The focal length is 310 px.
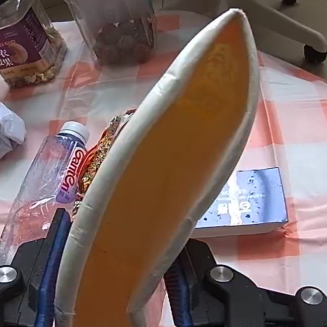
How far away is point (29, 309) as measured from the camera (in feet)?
0.22

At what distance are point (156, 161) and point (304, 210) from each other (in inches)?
8.70

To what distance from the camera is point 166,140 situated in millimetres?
73

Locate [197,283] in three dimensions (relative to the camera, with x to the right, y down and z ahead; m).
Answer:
(0.011, 0.035, 0.083)

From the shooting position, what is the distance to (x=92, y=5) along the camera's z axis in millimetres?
326

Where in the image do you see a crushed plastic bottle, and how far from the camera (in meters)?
(41, 185), 0.261 meters

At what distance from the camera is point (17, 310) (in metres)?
0.07

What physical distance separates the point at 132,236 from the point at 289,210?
0.21m

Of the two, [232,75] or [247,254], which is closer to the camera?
[232,75]

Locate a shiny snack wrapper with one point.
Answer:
(106,150)

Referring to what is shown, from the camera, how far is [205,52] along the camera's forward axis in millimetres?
70

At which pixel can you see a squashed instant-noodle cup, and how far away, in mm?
[164,176], 75 mm

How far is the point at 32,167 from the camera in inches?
11.14

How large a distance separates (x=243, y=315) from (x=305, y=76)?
379 millimetres

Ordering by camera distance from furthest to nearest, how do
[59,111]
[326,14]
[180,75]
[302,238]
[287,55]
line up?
1. [326,14]
2. [287,55]
3. [59,111]
4. [302,238]
5. [180,75]

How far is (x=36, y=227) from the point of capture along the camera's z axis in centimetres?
24.2

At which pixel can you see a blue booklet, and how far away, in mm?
(249, 200), 245 mm

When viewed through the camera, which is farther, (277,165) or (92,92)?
(92,92)

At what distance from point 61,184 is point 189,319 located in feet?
0.71

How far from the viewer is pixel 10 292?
0.07 m

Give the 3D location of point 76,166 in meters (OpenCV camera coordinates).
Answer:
(-0.081, 0.004, 0.280)
